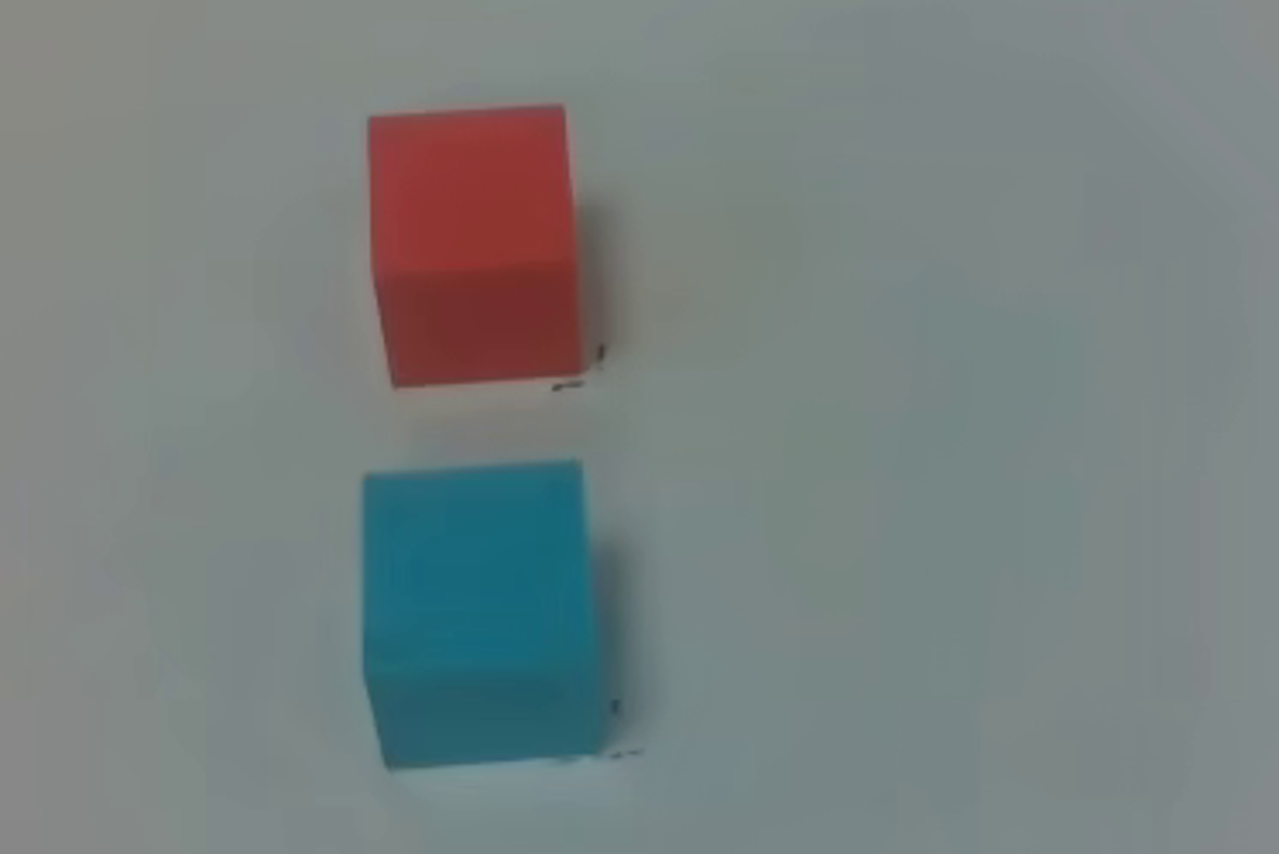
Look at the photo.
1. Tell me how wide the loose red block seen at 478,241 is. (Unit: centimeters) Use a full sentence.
A grasp on the loose red block seen at 478,241 requires a jaw opening of about 4.1 cm.
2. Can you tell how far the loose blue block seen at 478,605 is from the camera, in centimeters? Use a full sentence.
The distance between the lens and the loose blue block seen at 478,605 is 35.9 cm.
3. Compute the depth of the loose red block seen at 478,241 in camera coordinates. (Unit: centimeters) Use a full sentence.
The camera is separated from the loose red block seen at 478,241 by 40.2 cm.
